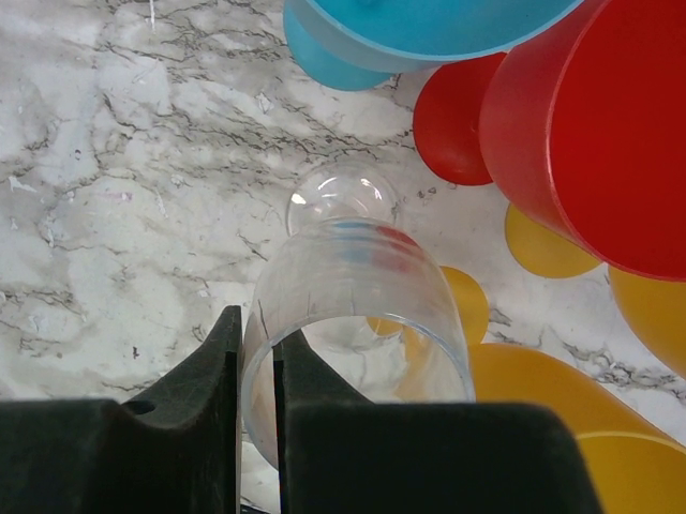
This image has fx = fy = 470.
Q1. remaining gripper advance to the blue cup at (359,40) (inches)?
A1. 1 in

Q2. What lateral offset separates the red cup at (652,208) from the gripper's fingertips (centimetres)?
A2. right by 11 cm

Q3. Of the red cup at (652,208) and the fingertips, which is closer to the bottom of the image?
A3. the fingertips

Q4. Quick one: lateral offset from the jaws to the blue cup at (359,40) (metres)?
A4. right by 0.02 m

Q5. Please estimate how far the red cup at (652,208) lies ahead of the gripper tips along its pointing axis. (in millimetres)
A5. 16 mm

